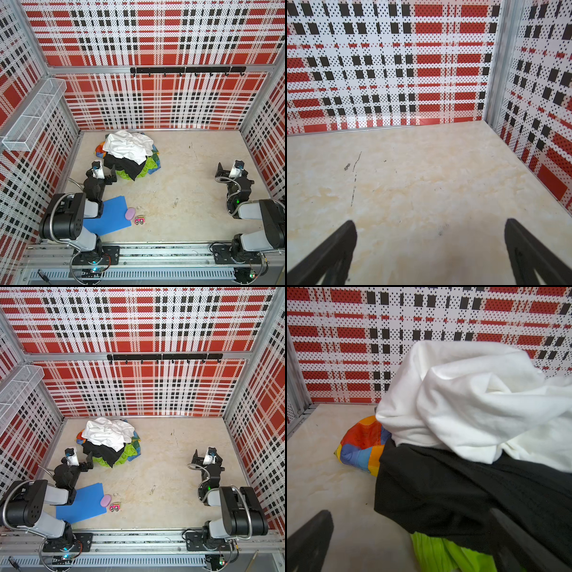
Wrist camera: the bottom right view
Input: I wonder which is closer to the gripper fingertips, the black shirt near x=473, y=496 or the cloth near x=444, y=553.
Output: black shirt
